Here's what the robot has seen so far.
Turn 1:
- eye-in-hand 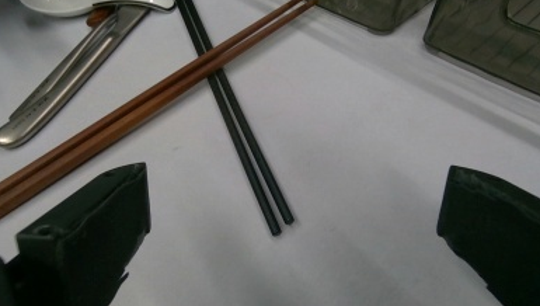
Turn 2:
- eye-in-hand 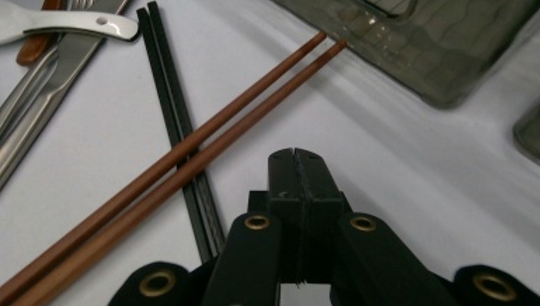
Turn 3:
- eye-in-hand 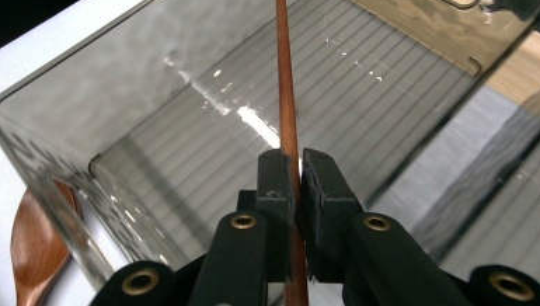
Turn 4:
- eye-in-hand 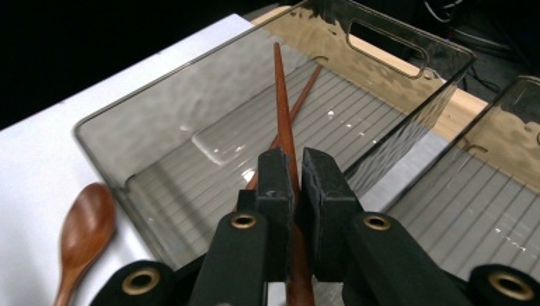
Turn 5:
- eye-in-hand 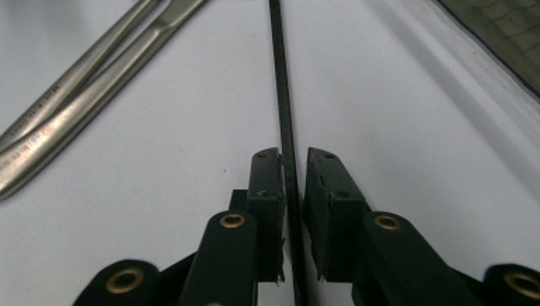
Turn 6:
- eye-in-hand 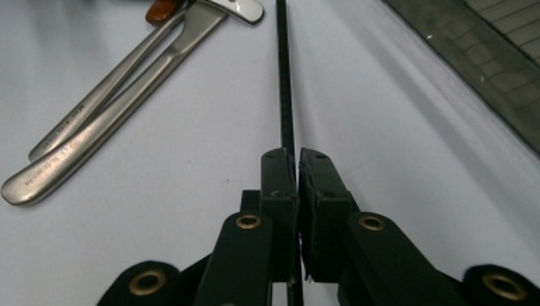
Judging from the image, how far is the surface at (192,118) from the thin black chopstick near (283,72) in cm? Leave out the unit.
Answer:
5.4
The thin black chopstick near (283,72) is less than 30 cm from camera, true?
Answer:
yes
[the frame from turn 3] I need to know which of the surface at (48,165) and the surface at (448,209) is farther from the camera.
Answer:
surface at (448,209)
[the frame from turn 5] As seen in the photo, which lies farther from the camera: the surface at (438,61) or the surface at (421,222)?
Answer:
surface at (438,61)
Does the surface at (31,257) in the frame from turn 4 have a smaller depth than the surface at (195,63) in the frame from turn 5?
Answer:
no
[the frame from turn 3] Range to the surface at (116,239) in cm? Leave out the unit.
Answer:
16.0
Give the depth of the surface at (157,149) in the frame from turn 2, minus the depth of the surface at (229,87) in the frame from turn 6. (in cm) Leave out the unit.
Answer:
-2.2
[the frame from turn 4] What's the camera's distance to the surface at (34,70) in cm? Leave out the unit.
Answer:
49.0
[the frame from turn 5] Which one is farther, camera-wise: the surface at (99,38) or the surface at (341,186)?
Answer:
surface at (99,38)
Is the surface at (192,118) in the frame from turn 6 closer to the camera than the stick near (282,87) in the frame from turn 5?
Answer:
no
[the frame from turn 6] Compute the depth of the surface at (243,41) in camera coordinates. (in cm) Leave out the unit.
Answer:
18.2
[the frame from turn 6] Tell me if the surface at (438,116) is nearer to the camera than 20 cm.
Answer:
yes
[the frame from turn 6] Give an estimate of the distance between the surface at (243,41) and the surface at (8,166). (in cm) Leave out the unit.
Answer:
14.5
